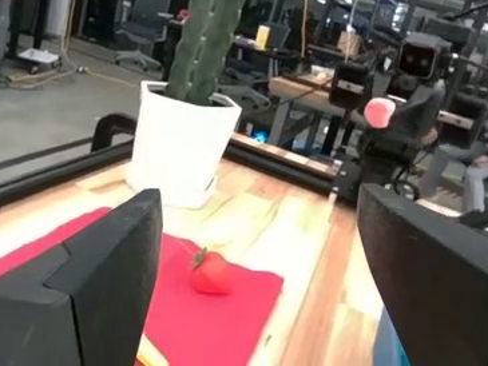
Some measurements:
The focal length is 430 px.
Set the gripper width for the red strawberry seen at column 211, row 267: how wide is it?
36 mm
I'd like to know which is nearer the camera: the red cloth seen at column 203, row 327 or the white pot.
The red cloth
